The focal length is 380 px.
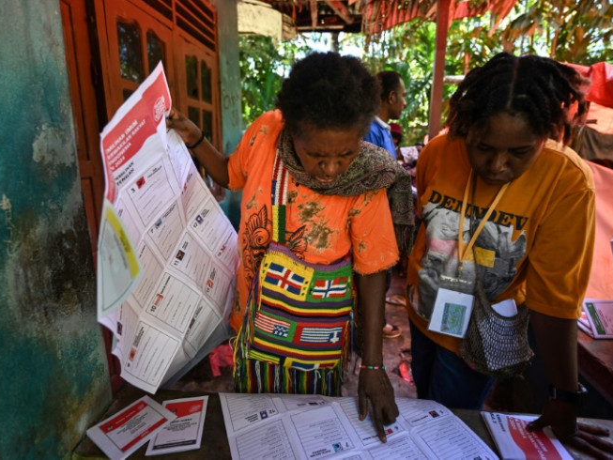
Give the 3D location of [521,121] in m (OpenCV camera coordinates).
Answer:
(0.56, -0.28, 0.97)

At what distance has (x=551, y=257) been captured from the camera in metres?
1.06

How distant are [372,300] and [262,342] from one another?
373 mm

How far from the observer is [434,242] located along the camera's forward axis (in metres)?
1.24

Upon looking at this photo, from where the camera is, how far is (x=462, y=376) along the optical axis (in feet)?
4.40

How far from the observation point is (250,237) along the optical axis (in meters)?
1.17

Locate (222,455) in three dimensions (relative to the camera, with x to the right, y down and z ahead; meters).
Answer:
(-0.24, 0.65, 1.10)

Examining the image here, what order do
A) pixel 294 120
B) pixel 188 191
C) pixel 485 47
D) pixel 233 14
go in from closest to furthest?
1. pixel 294 120
2. pixel 188 191
3. pixel 233 14
4. pixel 485 47

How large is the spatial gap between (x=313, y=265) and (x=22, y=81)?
826 millimetres

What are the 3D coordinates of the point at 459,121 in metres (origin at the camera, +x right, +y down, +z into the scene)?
(0.46, -0.33, 1.13)

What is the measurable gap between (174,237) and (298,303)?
41 centimetres

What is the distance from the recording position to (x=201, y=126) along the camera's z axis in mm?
2395

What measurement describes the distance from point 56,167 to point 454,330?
4.07 ft

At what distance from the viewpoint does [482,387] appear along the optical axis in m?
1.38

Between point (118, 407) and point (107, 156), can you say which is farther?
point (118, 407)

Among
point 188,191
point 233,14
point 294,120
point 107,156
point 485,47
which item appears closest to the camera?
point 107,156

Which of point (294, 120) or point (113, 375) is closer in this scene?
point (294, 120)

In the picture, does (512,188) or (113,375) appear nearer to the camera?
(512,188)

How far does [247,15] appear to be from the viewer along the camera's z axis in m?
3.22

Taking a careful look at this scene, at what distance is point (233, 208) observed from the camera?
10.0 ft

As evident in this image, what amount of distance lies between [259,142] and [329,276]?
45 cm

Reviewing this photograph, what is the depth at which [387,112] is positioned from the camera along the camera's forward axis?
334 centimetres

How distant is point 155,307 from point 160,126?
49 centimetres
